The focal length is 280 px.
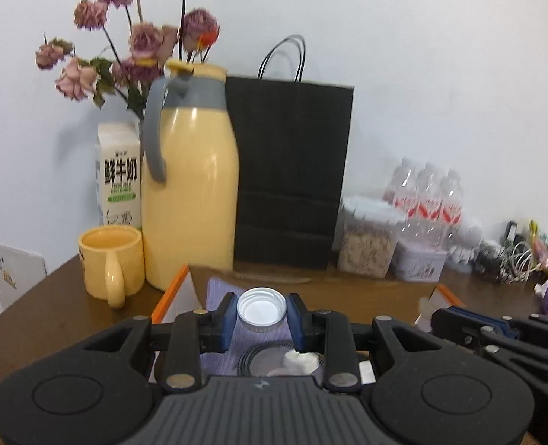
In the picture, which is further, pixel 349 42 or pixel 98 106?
pixel 349 42

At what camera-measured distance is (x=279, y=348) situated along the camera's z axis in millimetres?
217

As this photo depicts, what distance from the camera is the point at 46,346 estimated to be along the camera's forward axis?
20.8 cm

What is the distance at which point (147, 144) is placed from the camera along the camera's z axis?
279mm

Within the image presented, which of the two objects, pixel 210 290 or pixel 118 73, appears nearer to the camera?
pixel 210 290

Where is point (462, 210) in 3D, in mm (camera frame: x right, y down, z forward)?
(478, -34, 587)

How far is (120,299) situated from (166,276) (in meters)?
0.083

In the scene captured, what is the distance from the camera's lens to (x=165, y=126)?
31.6 centimetres

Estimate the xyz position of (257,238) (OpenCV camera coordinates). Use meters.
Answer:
(-0.030, 0.028, 0.496)

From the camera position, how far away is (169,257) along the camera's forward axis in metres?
0.352

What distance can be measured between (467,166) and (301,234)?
0.463m

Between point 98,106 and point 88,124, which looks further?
point 88,124

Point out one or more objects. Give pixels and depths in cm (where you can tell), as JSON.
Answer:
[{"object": "coiled cable", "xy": [250, 357]}, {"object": "brown table", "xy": [41, 318], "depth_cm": 24.6}, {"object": "small silver-lidded jar", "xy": [262, 310], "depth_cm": 13.6}]

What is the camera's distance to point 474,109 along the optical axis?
51.4 centimetres

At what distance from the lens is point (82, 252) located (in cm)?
30.0

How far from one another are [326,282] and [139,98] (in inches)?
17.12

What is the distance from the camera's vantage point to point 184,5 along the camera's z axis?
44.3cm

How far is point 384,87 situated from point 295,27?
0.229 meters
